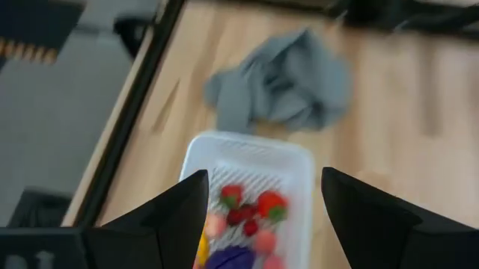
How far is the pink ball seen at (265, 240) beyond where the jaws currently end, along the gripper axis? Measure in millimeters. Roughly 149 millimeters ahead of the tips.
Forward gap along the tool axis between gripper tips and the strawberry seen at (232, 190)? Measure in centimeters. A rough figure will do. 19 centimeters.
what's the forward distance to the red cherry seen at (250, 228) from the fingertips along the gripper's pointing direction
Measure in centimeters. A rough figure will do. Roughly 16 centimeters ahead of the tips.
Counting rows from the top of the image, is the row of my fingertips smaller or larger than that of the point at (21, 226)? The row number is smaller for the fingertips.
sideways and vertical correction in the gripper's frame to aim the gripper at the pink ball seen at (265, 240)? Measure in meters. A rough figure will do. The alignment correction needed for the pink ball seen at (265, 240) in the gripper's own frame is 0.02 meters right and 0.17 meters down.
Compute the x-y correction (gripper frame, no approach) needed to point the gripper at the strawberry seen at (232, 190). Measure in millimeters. Move the gripper 24 millimeters left and 129 millimeters down.
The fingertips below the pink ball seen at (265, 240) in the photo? No.
